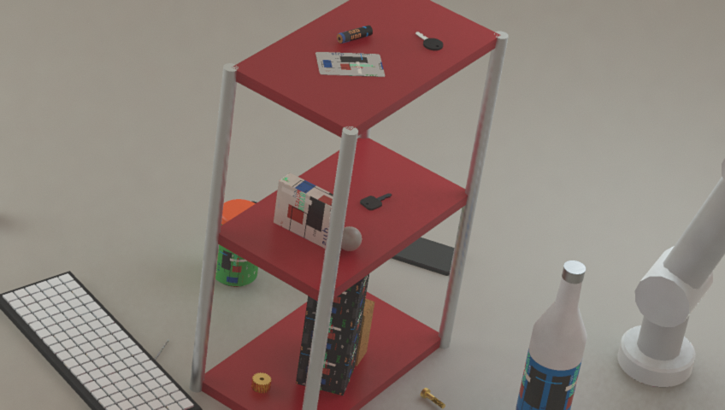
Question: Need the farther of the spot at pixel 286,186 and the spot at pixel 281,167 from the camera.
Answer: The spot at pixel 281,167.

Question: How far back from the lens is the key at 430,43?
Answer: 10.1 ft.

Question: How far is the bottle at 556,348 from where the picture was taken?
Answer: 10.4 ft.

